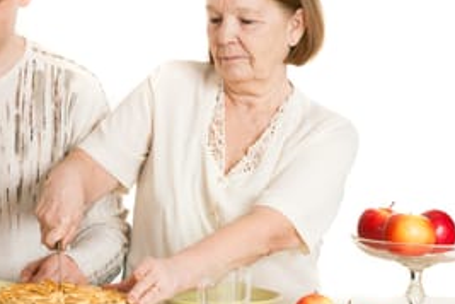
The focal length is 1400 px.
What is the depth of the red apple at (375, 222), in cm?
258.5
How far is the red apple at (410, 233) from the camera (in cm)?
251.6
